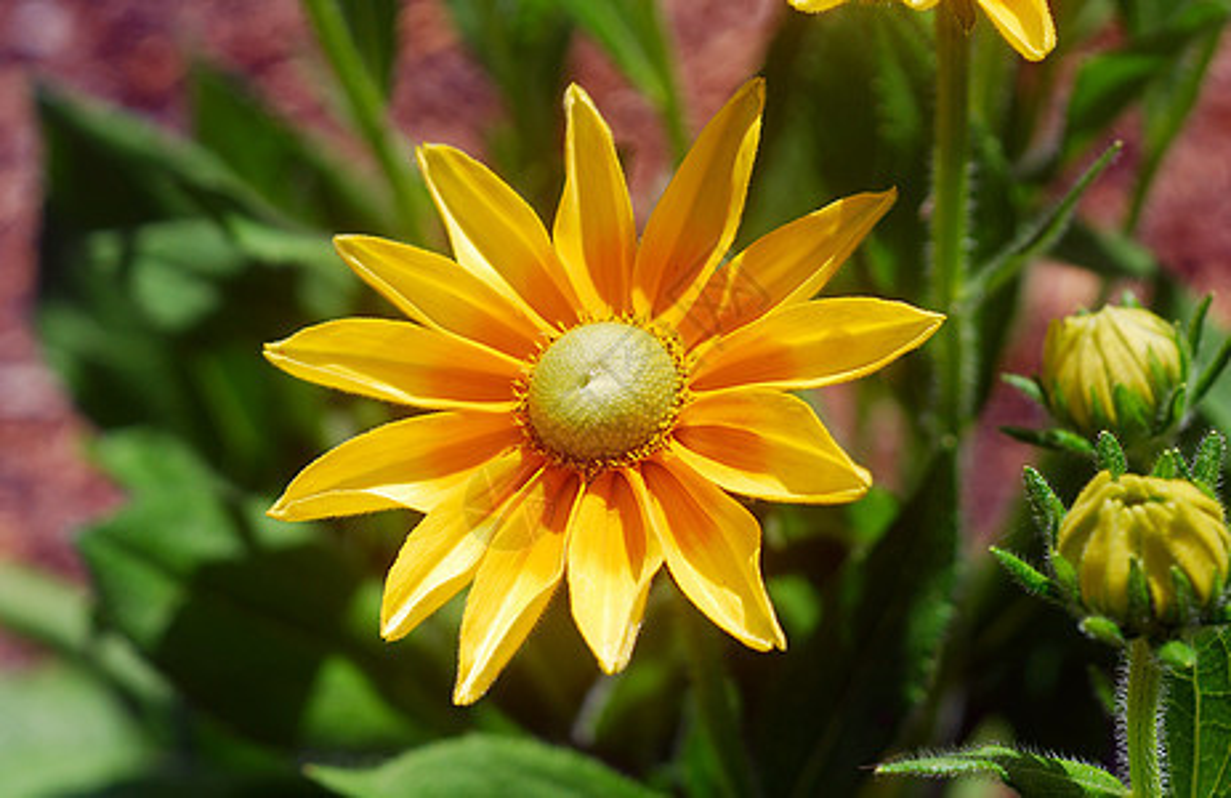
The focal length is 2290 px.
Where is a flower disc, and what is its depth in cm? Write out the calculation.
Pixel: (604, 395)
Endpoints: (533, 429), (676, 357)
Size in the image = √((676 - 533)² + (429 - 357)²) = 160 px
Real size ≈ 2.0 cm
Distance from the camera = focal length × real size / size in the image = 2290 × 2.0 / 160 = 28.6 cm
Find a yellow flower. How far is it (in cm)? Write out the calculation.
Pixel: (596, 395)
Endpoints: (277, 517), (889, 203)
Size in the image = √((889 - 277)² + (517 - 203)²) = 688 px
Real size ≈ 8.7 cm
Distance from the camera = focal length × real size / size in the image = 2290 × 8.7 / 688 = 29.0 cm
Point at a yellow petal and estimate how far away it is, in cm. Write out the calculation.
Pixel: (400, 365)
Endpoints: (267, 344), (514, 381)
Size in the image = √((514 - 267)² + (381 - 344)²) = 250 px
Real size ≈ 3.2 cm
Distance from the camera = focal length × real size / size in the image = 2290 × 3.2 / 250 = 29.3 cm
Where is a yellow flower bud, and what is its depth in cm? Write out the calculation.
Pixel: (1110, 371)
Endpoints: (1040, 381), (1181, 357)
Size in the image = √((1181 - 1040)² + (381 - 357)²) = 143 px
Real size ≈ 1.8 cm
Distance from the camera = focal length × real size / size in the image = 2290 × 1.8 / 143 = 28.8 cm
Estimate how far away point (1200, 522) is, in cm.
25.7
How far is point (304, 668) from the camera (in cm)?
39.5
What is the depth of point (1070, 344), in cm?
29.5
